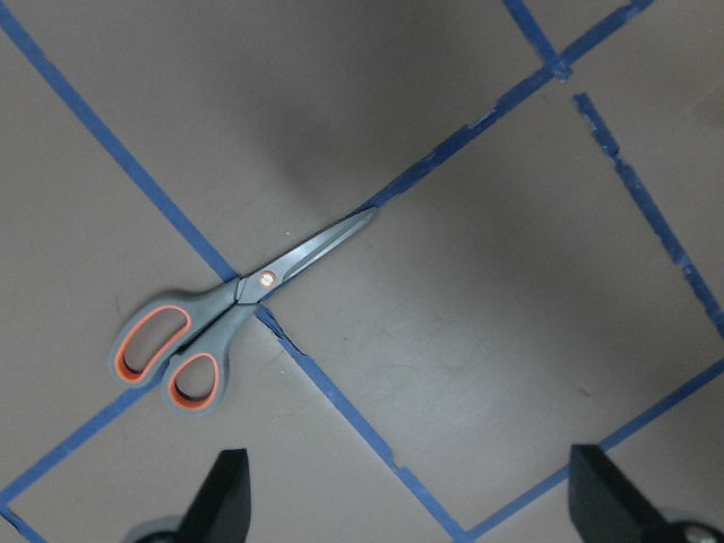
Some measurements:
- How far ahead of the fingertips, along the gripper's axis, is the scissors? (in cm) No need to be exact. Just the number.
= 18
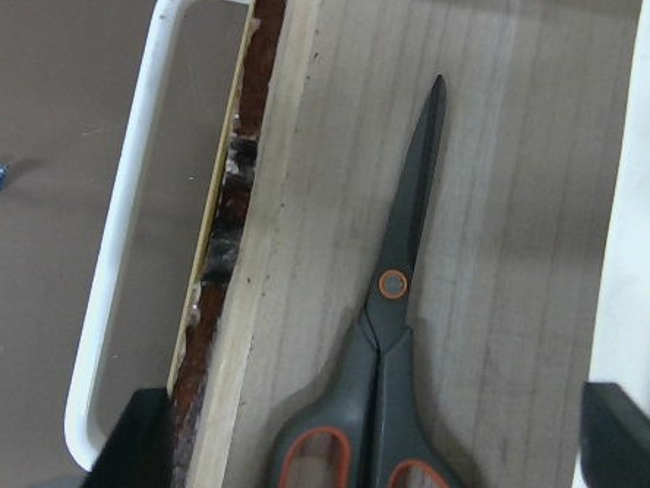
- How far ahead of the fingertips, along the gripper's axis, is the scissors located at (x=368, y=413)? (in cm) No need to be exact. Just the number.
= 9
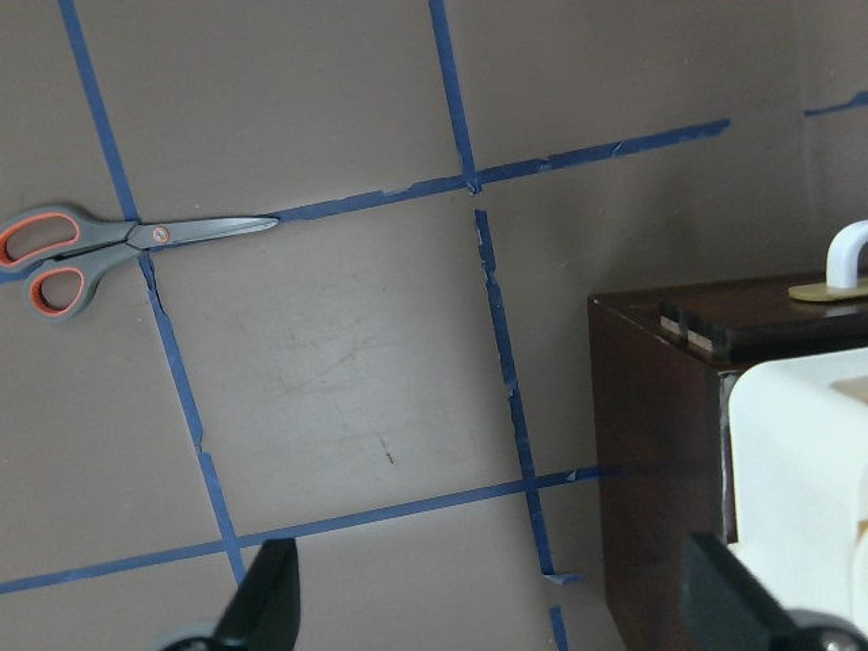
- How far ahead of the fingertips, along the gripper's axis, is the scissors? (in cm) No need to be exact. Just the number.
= 30
